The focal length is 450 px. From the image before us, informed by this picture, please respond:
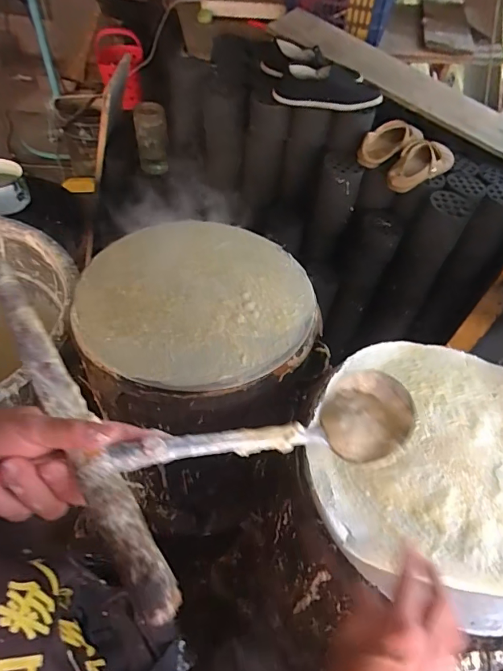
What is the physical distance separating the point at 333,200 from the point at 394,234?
178 mm

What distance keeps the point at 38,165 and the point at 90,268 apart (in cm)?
191.8

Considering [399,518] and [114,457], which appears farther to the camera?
[399,518]

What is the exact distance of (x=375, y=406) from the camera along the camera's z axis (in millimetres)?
438

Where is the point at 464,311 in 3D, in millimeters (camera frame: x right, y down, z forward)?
(573, -64, 1175)

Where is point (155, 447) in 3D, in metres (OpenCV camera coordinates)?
(-0.073, 0.086, 0.345)

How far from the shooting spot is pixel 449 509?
50.9cm

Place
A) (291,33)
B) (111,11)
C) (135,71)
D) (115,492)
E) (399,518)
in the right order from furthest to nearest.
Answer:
1. (111,11)
2. (135,71)
3. (291,33)
4. (399,518)
5. (115,492)

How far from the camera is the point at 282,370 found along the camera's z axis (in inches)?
25.91

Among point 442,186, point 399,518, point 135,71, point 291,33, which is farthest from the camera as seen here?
point 135,71

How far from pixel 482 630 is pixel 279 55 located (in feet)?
3.949

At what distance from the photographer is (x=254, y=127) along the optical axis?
3.572ft

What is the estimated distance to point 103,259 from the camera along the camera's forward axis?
0.764 m

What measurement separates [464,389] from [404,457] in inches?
6.39

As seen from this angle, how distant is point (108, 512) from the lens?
29.4 centimetres

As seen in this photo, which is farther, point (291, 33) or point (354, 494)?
point (291, 33)

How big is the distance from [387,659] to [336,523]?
198mm

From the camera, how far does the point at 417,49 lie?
1.485 metres

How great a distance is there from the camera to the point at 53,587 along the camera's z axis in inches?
11.21

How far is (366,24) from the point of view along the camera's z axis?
137.1 cm

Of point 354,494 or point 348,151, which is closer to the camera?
point 354,494

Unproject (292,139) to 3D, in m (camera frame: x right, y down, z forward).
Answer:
(0.102, -0.476, 1.103)

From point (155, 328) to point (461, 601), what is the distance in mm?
511
